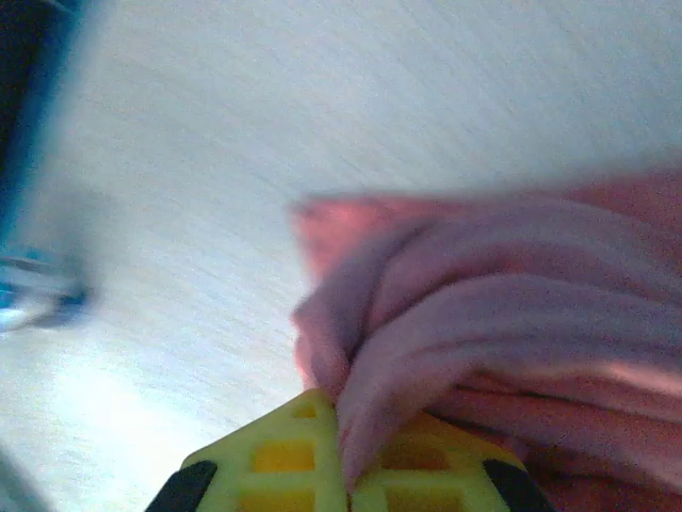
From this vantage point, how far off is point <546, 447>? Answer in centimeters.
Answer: 19.2 cm
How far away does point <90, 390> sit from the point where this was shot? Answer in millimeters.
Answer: 411 mm
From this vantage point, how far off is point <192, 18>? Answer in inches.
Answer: 16.0 in
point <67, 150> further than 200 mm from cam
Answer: yes
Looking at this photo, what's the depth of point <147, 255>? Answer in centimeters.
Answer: 39.7 cm
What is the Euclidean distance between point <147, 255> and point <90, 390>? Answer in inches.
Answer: 5.9 in
